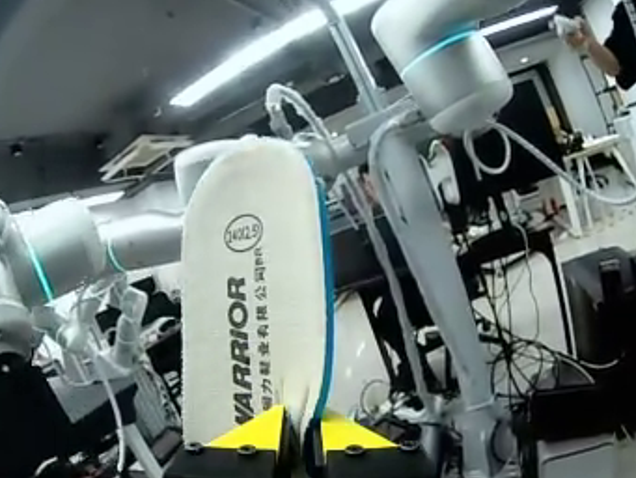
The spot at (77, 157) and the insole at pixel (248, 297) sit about 5.72 meters from each other.
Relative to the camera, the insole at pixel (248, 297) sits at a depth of 0.13 meters.
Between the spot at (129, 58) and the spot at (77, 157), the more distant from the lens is the spot at (77, 157).
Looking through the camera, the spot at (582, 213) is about 3.34 meters away.
